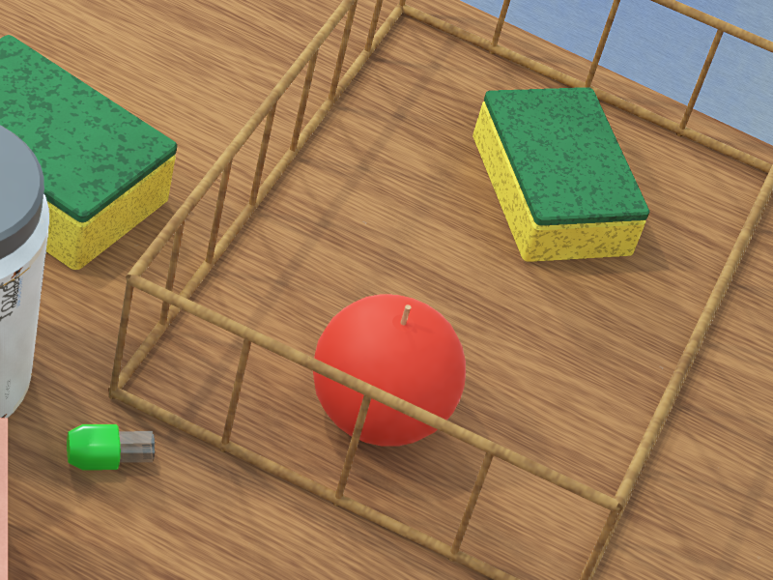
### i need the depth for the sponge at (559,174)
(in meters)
1.049

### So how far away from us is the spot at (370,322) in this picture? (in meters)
0.918

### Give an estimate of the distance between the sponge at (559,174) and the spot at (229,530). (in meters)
0.261

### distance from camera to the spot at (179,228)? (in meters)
0.923

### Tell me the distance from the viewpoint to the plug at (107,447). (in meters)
0.903

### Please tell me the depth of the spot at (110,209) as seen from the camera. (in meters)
0.977

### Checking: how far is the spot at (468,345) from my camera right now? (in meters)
1.003

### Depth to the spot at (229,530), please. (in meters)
0.904

